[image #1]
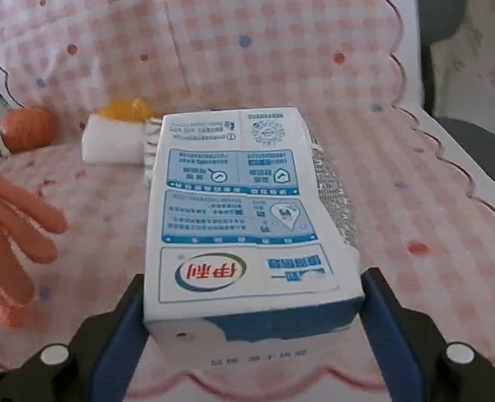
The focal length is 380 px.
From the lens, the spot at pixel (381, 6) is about 39.3 cm away.
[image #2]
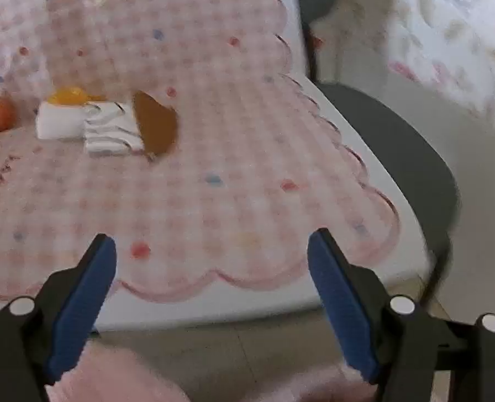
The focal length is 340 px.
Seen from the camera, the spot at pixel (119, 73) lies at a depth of 48.2 cm.
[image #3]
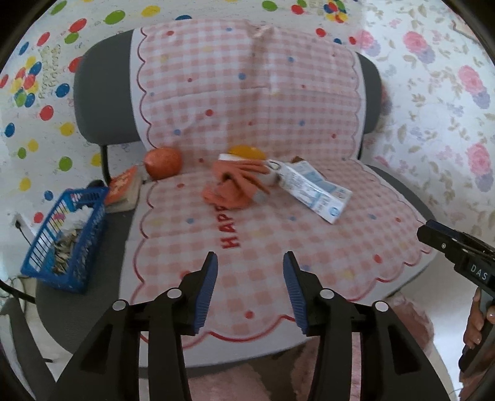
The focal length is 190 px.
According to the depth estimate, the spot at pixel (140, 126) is 32.0 cm from the camera.
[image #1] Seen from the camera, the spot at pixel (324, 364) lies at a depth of 19.0 cm.
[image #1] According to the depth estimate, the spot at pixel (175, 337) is 10.4 cm from the camera.
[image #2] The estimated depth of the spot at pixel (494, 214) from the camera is 48.9 cm.
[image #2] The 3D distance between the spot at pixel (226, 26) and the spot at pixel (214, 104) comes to 12.5 cm.
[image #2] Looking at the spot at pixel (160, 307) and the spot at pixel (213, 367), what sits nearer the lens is the spot at pixel (160, 307).
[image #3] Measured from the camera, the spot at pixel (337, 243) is 24.4 cm away.
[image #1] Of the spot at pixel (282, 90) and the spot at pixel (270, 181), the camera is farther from the spot at pixel (282, 90).
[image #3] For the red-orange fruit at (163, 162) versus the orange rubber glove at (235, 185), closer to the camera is the orange rubber glove.
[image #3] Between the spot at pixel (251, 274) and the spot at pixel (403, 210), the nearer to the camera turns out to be the spot at pixel (251, 274).
